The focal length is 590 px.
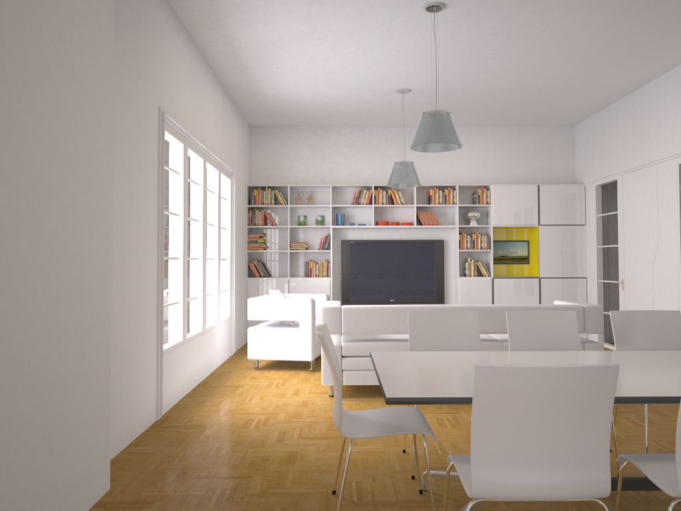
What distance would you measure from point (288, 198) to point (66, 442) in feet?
22.3

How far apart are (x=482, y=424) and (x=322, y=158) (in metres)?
8.03

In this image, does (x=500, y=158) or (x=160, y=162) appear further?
(x=500, y=158)

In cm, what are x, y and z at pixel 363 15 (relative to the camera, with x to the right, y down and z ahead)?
(21, -207, 537)

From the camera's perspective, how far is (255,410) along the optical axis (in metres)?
5.01

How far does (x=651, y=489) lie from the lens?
292cm

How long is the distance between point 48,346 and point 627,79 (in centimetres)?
717

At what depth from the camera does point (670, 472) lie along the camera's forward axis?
2213mm

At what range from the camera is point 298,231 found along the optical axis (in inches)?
378

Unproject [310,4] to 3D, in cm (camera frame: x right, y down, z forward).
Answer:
(-26, -208, 513)

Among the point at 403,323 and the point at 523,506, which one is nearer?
the point at 523,506

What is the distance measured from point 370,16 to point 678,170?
4.07 m

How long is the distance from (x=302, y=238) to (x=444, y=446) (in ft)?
19.3

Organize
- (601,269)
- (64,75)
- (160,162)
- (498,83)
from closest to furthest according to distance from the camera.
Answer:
(64,75) → (160,162) → (498,83) → (601,269)

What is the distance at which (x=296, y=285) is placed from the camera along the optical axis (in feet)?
30.4

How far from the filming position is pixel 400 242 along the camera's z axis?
9513mm

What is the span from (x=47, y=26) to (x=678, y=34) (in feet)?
19.0

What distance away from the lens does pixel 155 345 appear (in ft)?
15.4

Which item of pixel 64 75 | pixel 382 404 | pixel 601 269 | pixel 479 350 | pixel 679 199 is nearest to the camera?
pixel 64 75

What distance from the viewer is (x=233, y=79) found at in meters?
7.23

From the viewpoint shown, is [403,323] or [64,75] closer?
[64,75]

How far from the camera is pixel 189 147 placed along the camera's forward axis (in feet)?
19.0

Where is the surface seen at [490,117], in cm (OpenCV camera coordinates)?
(233, -195, 917)
